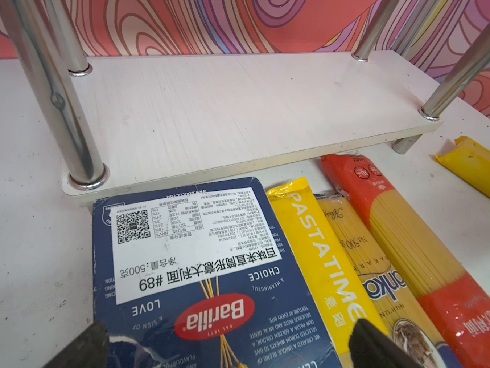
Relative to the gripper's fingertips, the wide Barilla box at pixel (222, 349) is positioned 0.3 cm to the left, 5.3 cm down and 2.9 cm forward.
